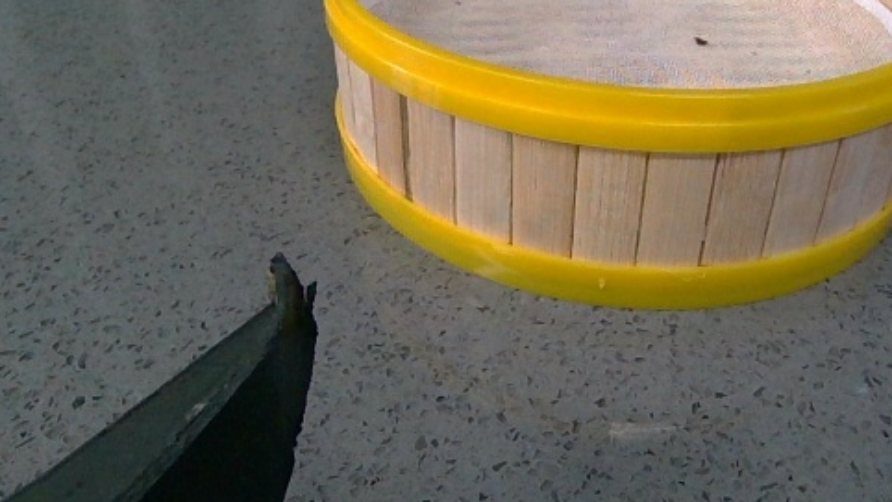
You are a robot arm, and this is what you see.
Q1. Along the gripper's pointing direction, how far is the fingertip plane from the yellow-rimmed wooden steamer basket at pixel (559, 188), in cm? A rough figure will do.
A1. 9 centimeters

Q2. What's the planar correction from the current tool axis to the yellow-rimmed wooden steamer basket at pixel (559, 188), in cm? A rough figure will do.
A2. left: 1 centimeter, then down: 3 centimeters

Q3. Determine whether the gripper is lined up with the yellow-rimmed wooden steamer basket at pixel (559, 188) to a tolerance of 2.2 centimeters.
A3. no

